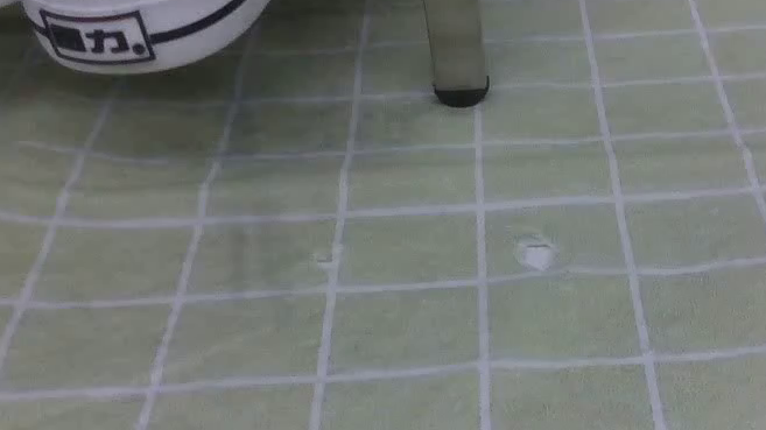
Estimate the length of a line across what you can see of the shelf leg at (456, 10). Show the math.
Real size ≈ 2.1 cm
Edge pixels: (424, 13), (481, 8)
Size in pixels = √((481 - 424)² + (13 - 8)²) = 57 px
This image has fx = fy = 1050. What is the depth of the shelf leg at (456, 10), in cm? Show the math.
Depth = focal length · real size / size in pixels = 1050 · 2.1 / 57 = 38.7 cm
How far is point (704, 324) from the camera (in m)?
0.319
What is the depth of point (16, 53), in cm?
46.9
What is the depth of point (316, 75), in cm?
43.9
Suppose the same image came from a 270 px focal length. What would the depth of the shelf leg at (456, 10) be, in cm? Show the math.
Depth = focal length · real size / size in pixels = 270 · 2.1 / 57 = 9.9 cm
